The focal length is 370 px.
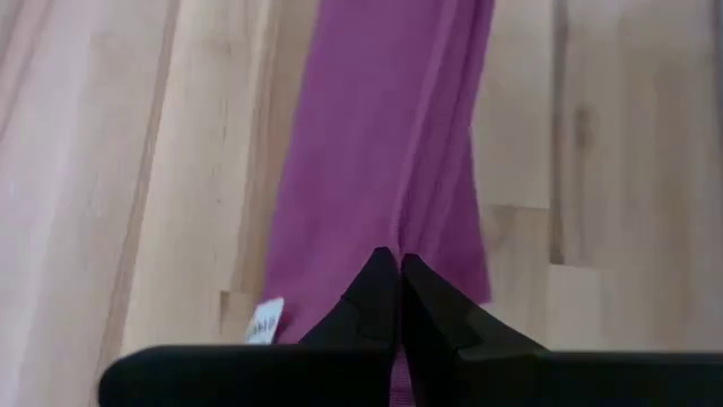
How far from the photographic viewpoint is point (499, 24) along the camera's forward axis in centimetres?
21.8

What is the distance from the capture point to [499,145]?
0.211 m

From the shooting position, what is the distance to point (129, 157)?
19.1 centimetres

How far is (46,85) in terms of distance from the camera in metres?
0.192

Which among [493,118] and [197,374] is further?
[493,118]

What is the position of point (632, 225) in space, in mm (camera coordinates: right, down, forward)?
(159, 12, 213)

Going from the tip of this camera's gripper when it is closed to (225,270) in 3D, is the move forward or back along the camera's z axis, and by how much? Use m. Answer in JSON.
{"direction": "forward", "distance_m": 0.080}

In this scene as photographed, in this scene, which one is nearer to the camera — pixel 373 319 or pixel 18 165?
pixel 373 319

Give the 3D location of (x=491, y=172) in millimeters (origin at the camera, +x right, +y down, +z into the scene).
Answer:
(74, -18, 208)

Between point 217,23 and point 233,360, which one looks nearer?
point 233,360

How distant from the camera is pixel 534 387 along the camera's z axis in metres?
0.038

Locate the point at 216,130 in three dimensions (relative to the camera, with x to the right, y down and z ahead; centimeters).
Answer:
(-7.9, -4.0, 19.7)

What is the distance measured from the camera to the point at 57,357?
177mm

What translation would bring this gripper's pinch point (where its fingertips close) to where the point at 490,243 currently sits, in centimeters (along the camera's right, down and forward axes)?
(6.1, 0.3, 9.5)

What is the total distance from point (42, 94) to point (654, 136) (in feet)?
1.143

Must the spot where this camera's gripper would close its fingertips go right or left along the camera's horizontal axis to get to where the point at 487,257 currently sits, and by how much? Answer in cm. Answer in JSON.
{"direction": "right", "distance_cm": 5.9}

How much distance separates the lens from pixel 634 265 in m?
0.210

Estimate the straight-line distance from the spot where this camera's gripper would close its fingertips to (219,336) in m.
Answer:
0.123

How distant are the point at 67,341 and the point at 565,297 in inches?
10.30

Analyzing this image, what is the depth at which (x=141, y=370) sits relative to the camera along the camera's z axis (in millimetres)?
34

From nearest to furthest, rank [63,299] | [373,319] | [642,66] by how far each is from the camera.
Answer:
[373,319] < [63,299] < [642,66]

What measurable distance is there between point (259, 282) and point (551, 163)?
178 mm

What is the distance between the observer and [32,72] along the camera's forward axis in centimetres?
19.2

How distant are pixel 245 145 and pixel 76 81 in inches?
3.78

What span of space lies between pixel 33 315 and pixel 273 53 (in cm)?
18.1

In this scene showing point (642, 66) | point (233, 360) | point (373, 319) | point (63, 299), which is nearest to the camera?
point (233, 360)

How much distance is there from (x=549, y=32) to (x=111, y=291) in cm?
28.6
